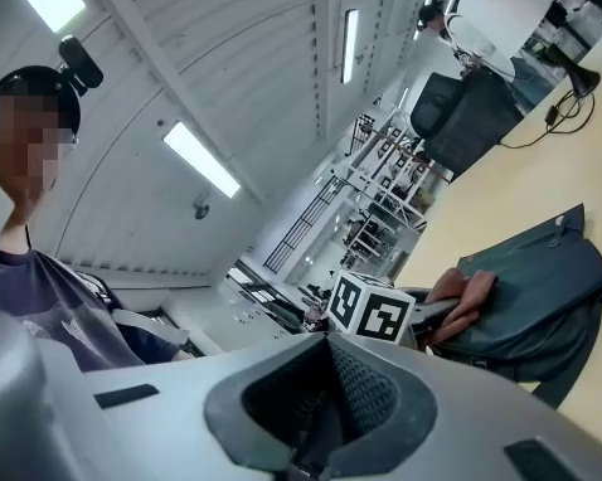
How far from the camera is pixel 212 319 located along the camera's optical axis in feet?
7.754

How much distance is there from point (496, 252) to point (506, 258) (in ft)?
0.142

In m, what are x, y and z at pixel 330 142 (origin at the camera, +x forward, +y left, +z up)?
(3.594, -0.559, 1.983)

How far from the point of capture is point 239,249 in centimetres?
355.7

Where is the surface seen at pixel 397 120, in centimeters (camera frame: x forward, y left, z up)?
(330.7, -194.7, 256.4)

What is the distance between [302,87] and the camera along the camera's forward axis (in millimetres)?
2409

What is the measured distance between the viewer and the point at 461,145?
67.4 centimetres

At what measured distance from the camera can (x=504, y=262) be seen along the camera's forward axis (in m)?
0.230

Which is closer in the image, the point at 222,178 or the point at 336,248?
the point at 222,178

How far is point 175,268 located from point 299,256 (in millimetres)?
2191

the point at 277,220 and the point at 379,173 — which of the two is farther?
the point at 277,220

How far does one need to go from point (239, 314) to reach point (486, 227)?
8.653 ft

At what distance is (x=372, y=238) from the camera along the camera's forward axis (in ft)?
11.825

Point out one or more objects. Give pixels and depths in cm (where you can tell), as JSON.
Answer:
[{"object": "backpack", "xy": [545, 292]}, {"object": "cloth", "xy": [469, 295], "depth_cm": 19.8}]

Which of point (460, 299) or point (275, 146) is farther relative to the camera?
point (275, 146)

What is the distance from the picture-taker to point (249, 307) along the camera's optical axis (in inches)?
110.39

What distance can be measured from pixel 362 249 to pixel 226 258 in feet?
8.676

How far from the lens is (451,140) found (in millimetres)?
705
